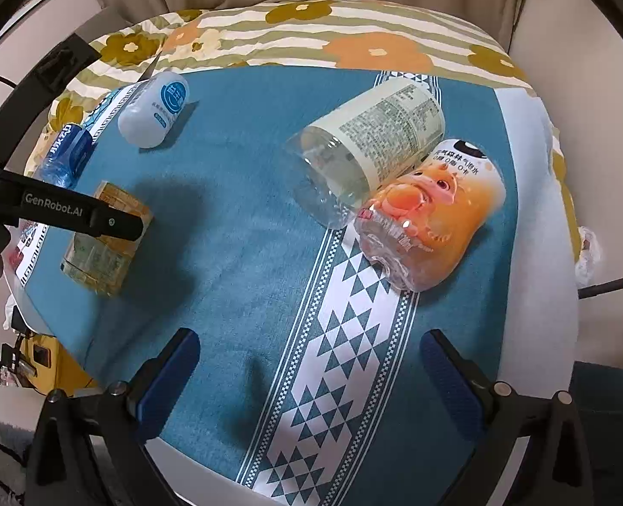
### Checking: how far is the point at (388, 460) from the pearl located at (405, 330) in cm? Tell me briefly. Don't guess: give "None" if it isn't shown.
None

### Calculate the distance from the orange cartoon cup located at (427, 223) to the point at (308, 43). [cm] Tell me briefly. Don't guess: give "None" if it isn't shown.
Just about 76.3 centimeters.

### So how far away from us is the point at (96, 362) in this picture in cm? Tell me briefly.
That's 16.3 centimeters.

